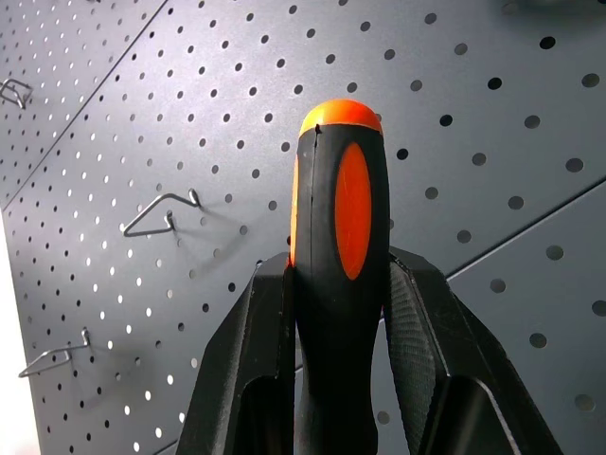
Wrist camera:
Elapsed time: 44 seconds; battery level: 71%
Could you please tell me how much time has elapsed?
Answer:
The elapsed time is 44 seconds.
How far does the spot at pixel x=90, y=351 lie from the point of view of this shot in cm?
Answer:
29.5
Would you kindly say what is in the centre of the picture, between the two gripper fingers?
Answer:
It is a black and orange tool handle, which looks like a screwdriver's.
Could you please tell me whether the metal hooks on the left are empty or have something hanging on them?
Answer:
They are empty.
How far back from the lens is the spot at pixel x=169, y=21 in cm?
Answer:
29.9
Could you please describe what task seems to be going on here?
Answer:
The gripper seems to be holding a hand tool in front of a pegboard, perhaps to hang it up or take it away.
